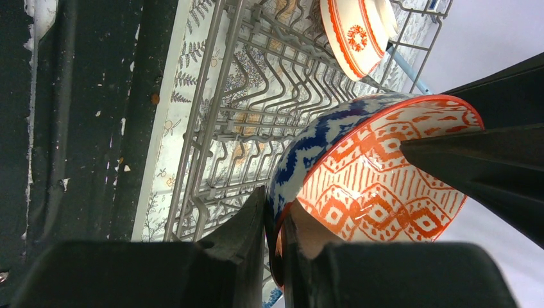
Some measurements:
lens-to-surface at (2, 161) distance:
17 centimetres
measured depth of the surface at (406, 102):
10 centimetres
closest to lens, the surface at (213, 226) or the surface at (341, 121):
The surface at (341, 121)
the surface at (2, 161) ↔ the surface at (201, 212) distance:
20 centimetres
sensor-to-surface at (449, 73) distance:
72 centimetres
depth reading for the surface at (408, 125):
15 centimetres
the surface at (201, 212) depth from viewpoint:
34 centimetres
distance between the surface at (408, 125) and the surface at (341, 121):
6 centimetres
